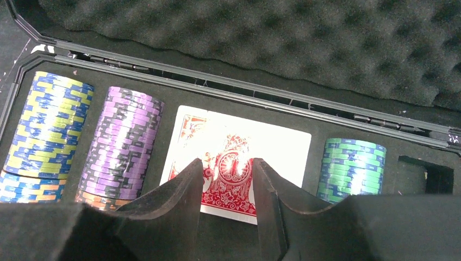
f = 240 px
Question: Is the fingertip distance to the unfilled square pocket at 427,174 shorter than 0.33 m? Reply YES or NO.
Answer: YES.

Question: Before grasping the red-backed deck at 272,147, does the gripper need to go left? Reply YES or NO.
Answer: NO.

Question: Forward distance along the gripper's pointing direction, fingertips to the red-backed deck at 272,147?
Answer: About 9 mm, forward only.

